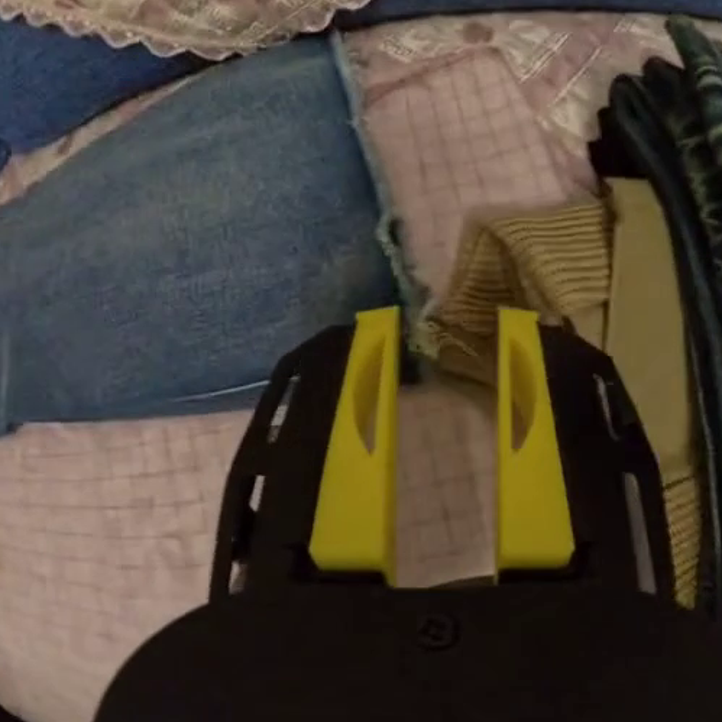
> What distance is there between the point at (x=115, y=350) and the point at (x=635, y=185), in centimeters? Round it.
45
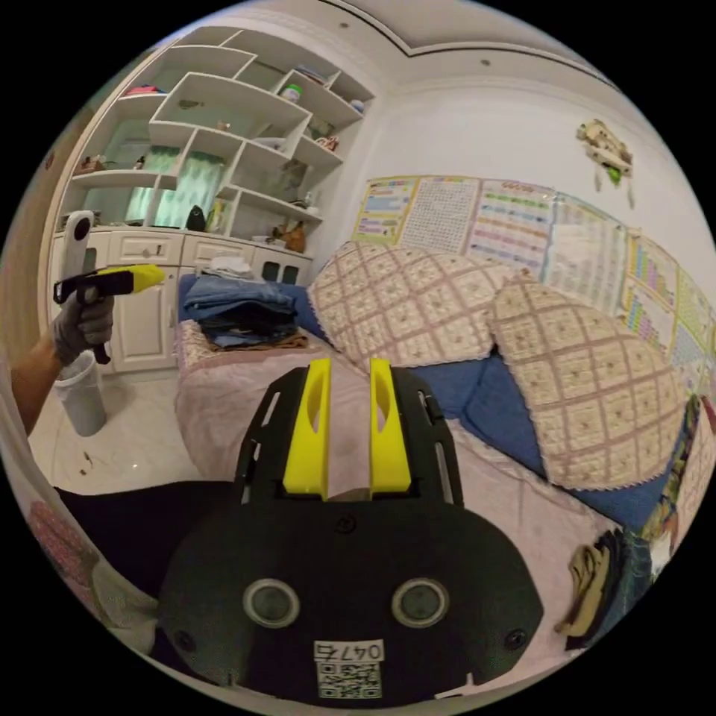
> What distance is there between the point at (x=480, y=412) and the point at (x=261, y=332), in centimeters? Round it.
111
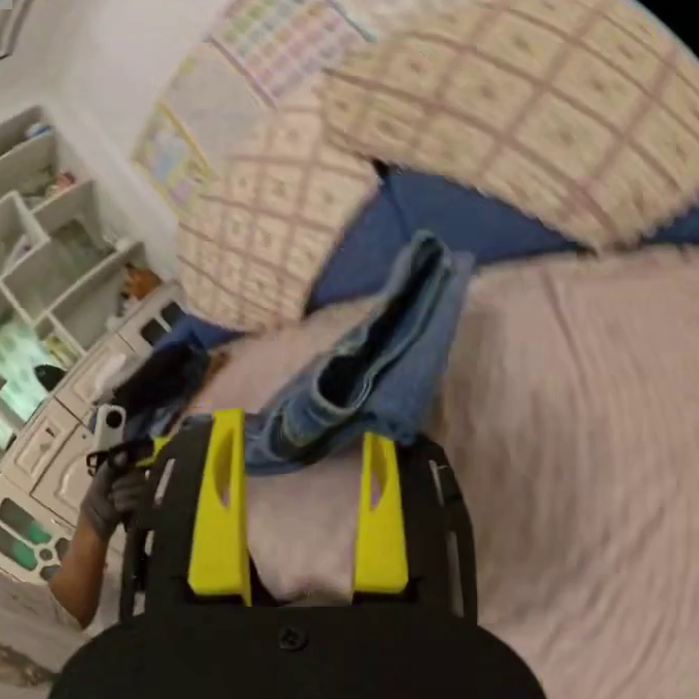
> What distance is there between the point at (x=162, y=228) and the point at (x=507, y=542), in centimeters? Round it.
267
